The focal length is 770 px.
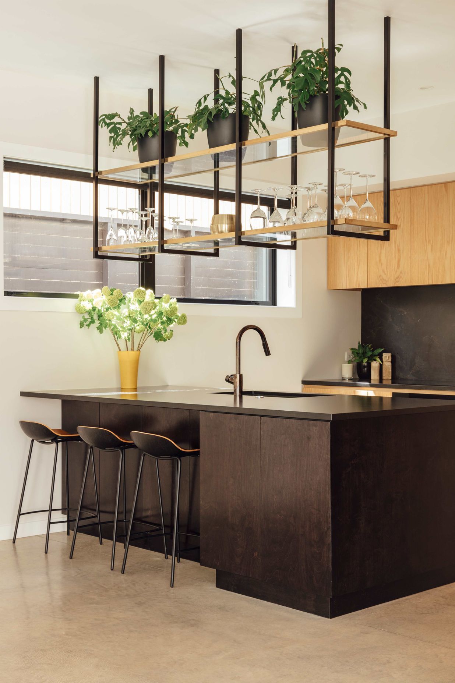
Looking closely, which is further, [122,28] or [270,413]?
[122,28]

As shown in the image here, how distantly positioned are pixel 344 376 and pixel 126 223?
3076 millimetres

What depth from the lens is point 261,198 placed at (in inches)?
209

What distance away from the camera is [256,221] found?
424cm

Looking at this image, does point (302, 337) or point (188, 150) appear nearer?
point (188, 150)

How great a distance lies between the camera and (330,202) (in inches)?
150

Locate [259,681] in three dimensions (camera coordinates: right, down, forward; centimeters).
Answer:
(12, 122, 278)

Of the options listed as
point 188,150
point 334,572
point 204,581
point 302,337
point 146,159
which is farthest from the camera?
point 302,337

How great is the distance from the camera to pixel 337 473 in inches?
133

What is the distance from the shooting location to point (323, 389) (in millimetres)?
6840

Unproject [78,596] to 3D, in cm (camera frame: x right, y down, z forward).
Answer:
(-73, 125, 380)

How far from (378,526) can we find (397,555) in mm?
200

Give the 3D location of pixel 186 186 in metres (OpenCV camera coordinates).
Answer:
(-0.31, -1.18, 5.86)

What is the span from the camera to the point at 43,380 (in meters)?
5.29

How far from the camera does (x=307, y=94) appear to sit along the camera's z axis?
393 centimetres

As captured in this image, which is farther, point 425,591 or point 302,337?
point 302,337

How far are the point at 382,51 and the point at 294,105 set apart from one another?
37.1 inches

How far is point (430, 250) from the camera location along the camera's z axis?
20.8ft

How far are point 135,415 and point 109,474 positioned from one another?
478 millimetres

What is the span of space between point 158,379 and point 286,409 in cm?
243

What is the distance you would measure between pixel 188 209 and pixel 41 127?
130cm

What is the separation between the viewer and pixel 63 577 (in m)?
4.15

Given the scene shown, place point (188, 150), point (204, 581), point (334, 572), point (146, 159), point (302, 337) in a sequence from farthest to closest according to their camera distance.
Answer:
point (302, 337) > point (188, 150) > point (146, 159) > point (204, 581) > point (334, 572)
